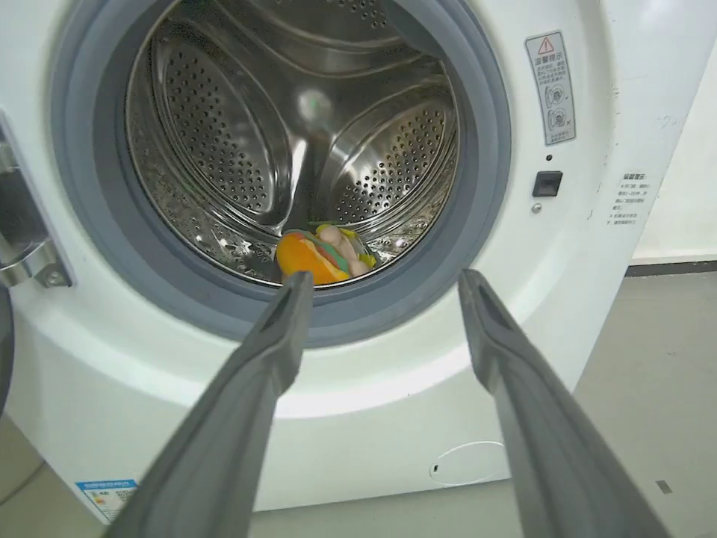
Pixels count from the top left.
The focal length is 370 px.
Prompt: What's the camera depth reading for the point at [537, 214], in meters?
Response: 0.310

Prompt: Relative to the camera, is the point at [687, 258] farther off than the drum at [232, 149]?
Response: yes

Prompt: Which of the point at [215, 302] and the point at [626, 60] is at the greater distance from the camera?
Response: point at [215, 302]

Prompt: what depth is the point at [475, 30] at
[meters]
Response: 0.233

Prompt: From the camera's viewpoint, is the point at [269, 116] closer in than the point at [611, 362]?
Response: yes

